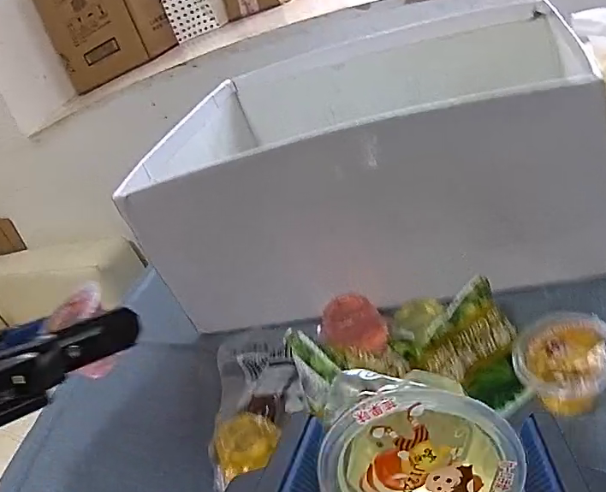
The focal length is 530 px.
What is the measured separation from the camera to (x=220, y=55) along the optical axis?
2.123 ft

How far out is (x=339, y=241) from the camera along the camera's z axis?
0.29 m

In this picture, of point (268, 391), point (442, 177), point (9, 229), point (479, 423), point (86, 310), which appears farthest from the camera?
point (9, 229)

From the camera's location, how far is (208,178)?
286 millimetres

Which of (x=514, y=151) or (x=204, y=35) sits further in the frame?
(x=204, y=35)

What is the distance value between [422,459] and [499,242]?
188 millimetres

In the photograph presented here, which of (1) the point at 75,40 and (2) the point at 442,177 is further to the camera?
(1) the point at 75,40

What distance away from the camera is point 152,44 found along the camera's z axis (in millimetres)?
904

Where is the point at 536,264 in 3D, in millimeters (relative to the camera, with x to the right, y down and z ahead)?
(127, 9, 268)

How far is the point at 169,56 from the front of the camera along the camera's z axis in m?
0.82

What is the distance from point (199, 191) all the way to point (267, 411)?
0.411 ft

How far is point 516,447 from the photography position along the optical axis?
0.319 feet

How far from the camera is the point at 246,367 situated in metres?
0.32

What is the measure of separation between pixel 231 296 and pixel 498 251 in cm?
17.0

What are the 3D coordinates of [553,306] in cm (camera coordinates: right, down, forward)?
(13.4, 3.2, 25.9)

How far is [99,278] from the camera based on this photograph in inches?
35.68

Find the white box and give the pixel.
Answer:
(375, 196)

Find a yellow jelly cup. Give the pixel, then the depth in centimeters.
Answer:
(421, 472), 10.2 centimeters

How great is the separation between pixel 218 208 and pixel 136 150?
1.878ft
